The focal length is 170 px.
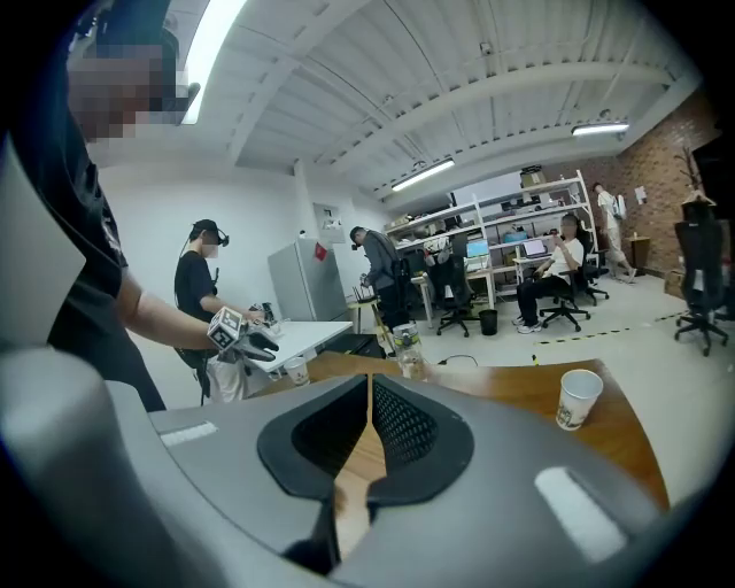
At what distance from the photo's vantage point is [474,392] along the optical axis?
1.095ft

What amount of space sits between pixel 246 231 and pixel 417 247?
310.7 centimetres

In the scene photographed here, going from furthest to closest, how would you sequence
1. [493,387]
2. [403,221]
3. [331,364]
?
[403,221]
[331,364]
[493,387]

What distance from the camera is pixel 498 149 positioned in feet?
7.10

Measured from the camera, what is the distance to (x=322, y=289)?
163.9cm

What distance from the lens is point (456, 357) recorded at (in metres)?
1.62

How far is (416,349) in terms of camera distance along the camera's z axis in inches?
15.32

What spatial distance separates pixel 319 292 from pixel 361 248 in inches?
56.82

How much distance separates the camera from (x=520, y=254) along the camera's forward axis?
226.4 centimetres

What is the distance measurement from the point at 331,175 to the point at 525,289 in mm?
3104

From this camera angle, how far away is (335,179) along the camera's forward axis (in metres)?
2.52

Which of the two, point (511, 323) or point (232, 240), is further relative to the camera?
point (511, 323)

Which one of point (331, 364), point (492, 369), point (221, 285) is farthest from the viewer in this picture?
point (221, 285)

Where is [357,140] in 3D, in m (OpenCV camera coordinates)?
(-0.207, -2.072, 1.988)

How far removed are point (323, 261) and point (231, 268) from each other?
95.5cm

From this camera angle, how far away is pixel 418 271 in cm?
328.9

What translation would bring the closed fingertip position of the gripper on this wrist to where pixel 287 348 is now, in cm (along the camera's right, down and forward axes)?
(-45.2, 26.9, 75.2)

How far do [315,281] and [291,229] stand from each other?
1003 mm

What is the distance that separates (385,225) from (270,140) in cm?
267.1

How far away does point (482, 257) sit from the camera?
208.0 cm

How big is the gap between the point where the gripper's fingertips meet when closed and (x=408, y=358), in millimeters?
319

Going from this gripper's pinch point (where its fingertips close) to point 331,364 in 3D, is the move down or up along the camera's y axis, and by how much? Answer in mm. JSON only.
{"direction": "down", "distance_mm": 248}

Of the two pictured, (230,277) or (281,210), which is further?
(281,210)

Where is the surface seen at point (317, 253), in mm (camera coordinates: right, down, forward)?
(-539, -352, 1643)

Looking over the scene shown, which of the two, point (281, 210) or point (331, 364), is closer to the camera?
point (331, 364)

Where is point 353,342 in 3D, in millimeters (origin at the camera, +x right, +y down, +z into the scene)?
(-169, 469, 1471)

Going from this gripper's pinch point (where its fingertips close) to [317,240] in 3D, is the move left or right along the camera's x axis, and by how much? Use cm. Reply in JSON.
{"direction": "left", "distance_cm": 54.6}
